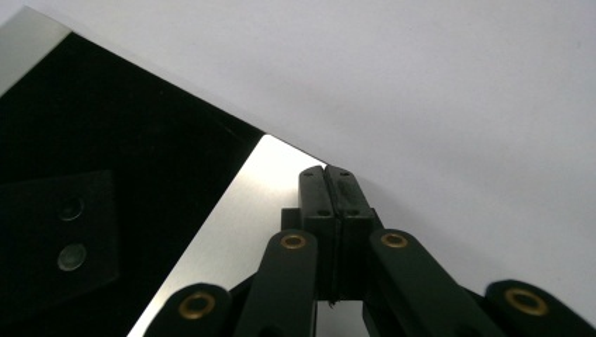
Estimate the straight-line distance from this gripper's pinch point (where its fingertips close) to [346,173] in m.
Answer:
0.012

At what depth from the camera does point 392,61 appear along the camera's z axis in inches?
5.35

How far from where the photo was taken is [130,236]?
0.351 ft

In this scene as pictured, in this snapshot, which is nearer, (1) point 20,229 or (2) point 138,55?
(1) point 20,229

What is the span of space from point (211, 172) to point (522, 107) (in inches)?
5.18

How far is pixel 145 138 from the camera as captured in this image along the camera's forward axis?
120 mm

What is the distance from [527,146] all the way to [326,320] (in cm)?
10.7

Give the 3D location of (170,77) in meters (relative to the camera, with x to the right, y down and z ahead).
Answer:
(-0.054, -0.040, 0.131)

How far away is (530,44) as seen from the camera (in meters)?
0.140

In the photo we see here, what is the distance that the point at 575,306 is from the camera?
4.03 inches

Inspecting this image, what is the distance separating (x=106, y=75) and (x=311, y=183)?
10.4 cm

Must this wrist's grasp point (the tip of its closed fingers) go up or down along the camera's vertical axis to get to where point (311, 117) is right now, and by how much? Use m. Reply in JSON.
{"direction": "up", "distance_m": 0.030}

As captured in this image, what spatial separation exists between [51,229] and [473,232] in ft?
0.490

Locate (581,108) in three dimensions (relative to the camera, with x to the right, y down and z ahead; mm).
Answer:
(121, -26, 128)

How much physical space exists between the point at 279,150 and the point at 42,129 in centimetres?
9.4

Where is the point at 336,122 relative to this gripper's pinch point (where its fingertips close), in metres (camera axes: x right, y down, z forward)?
(0.007, -0.027, 0.013)

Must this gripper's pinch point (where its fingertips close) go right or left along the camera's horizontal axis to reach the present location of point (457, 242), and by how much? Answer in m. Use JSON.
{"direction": "right", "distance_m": 0.049}

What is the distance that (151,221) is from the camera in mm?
109

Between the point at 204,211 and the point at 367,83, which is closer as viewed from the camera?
the point at 204,211

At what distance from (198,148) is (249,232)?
0.039m

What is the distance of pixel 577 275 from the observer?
10.6 cm

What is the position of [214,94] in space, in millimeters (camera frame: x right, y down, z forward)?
(-35, -32, 129)

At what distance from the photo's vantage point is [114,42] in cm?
13.8

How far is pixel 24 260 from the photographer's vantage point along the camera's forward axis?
0.101m
